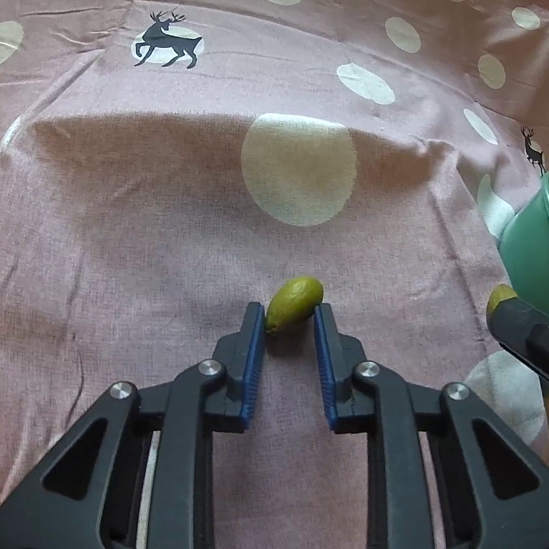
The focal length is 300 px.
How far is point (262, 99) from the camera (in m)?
0.20
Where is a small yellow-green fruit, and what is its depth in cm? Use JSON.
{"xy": [294, 303], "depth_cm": 11.9}
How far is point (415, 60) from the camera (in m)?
0.35
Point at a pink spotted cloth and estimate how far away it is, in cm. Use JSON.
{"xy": [124, 212], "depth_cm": 12.1}
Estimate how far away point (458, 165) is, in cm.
18.5
